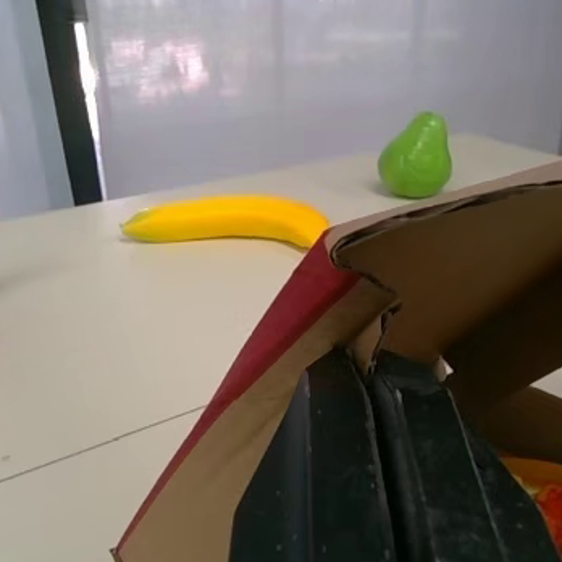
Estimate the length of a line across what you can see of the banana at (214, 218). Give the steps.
Actual size ≈ 17.2 cm
Edges: (135, 215), (328, 223)
Size in pixels = √((328 − 135)² + (223 − 215)²) = 193 px
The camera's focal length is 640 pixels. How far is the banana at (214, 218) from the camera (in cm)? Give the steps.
Distance = focal length × actual size ÷ size in pixels = 640 × 17.2 ÷ 193 = 57.0 cm
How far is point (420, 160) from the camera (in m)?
0.65
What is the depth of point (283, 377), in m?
0.10
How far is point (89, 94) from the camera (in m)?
0.80
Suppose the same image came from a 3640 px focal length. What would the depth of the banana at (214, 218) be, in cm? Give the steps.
Distance = focal length × actual size ÷ size in pixels = 3640 × 17.2 ÷ 193 = 324.4 cm
